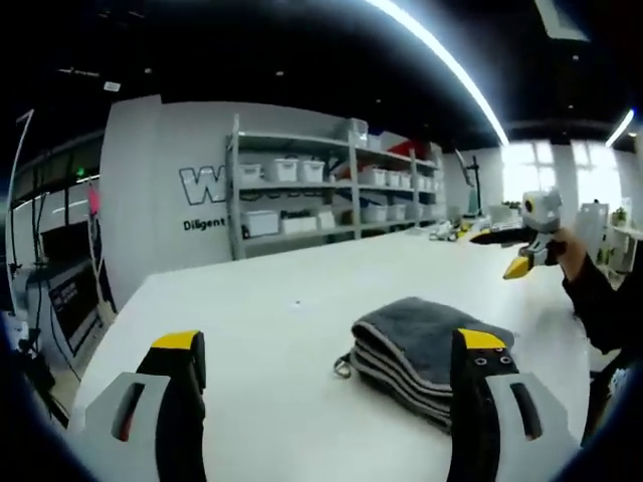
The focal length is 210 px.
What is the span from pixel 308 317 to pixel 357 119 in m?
3.03

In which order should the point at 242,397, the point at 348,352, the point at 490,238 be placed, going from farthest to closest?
the point at 490,238, the point at 348,352, the point at 242,397

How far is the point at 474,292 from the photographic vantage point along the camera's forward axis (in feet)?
1.36

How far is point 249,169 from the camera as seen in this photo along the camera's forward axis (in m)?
2.10

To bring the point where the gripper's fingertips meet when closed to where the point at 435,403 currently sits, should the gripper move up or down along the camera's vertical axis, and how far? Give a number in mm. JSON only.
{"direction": "down", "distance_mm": 100}

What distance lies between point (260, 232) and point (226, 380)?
7.298ft

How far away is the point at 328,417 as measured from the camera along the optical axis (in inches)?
6.58

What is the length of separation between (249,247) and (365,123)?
2446mm

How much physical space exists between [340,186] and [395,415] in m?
2.60

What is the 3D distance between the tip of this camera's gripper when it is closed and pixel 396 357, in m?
0.13

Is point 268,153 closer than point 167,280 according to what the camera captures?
No

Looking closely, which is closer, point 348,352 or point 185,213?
point 348,352

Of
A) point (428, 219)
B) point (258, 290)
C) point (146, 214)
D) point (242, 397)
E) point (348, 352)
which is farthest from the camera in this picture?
point (428, 219)

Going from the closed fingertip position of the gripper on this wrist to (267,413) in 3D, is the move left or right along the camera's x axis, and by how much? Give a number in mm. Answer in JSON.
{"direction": "left", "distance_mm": 60}

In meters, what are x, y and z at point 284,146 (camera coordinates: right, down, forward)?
(-0.509, -1.197, 2.477)

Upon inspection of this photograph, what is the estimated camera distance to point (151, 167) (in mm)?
1802

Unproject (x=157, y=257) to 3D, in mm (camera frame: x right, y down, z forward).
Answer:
(-1991, 199, 1944)

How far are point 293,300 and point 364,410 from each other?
1.130ft

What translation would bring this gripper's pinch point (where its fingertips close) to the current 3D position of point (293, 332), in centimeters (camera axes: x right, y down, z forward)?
(-5.3, 11.3, 22.7)

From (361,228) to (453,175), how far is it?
3974 millimetres

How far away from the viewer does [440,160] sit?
480.0 centimetres

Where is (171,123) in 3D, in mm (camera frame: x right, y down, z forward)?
(-1952, -1495, 1860)

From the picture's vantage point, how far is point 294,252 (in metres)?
1.09

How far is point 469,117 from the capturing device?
10.421 ft

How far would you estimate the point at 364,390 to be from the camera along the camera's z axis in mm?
205

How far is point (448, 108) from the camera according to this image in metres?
3.06

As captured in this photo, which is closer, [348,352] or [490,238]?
[348,352]
